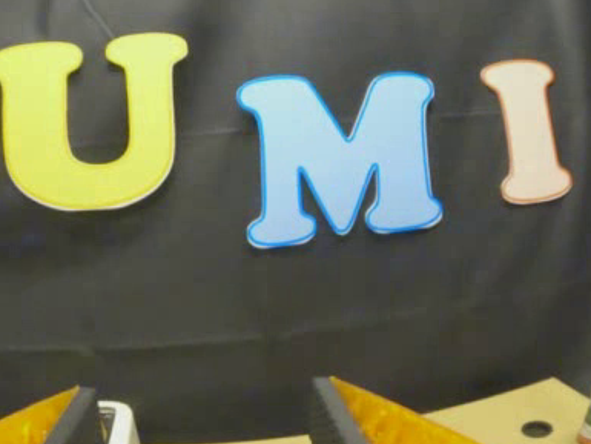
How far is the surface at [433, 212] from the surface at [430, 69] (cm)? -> Roughly 28.9cm in a straight line.
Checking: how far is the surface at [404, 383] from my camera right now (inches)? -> 34.3in or so.
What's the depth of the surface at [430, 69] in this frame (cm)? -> The depth is 83.2cm.
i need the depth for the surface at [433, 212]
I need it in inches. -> 33.4in or so.
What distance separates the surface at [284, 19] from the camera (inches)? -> 31.4in.
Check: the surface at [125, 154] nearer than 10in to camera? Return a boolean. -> False
